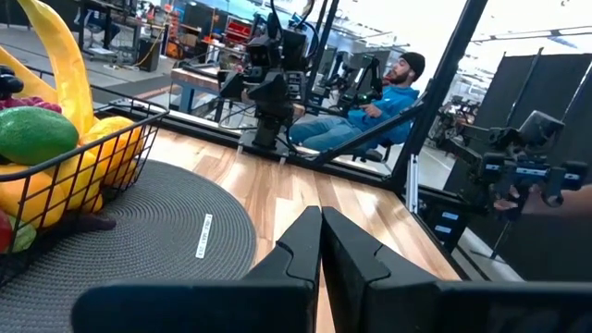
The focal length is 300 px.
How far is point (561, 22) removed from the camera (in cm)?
394.9

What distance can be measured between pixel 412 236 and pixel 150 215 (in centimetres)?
45.4

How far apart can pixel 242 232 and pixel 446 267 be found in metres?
0.34

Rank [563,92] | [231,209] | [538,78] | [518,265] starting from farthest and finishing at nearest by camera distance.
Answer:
[518,265], [538,78], [563,92], [231,209]

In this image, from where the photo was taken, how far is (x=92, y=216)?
0.34 meters

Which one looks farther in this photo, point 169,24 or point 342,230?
point 169,24

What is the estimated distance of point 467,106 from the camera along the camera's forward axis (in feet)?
14.10

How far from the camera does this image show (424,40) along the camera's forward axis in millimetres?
4064

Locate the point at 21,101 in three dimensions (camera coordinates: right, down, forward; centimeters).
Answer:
(-28.7, -7.1, 30.8)

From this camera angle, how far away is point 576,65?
2181mm

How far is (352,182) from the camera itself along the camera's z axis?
0.76 metres

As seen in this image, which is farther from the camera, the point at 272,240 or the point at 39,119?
the point at 272,240

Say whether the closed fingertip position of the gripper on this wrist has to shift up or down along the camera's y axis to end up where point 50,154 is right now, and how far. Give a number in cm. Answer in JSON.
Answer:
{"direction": "up", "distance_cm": 3.2}

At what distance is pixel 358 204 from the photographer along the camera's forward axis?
633mm

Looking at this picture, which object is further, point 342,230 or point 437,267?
point 437,267

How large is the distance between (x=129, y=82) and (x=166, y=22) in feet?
4.00

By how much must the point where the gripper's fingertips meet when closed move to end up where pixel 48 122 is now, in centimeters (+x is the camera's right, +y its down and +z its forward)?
(-23.4, -6.1, 15.6)

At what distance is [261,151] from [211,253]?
1.309 feet

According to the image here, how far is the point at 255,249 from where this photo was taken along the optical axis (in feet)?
1.29

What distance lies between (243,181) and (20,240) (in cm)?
35.7

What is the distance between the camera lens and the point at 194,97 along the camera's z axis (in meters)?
1.93

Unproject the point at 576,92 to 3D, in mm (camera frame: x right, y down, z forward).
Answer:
(1988, -543, 2114)

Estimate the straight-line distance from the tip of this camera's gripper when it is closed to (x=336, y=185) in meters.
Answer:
0.60

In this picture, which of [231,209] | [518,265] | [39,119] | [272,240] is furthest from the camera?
[518,265]

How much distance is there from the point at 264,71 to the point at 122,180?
33.1 cm

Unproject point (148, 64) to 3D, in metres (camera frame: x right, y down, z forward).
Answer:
(-2.178, -1.529, 4.335)

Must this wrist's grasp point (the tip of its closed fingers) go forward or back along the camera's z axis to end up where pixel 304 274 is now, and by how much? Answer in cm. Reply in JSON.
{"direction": "back", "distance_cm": 4.9}
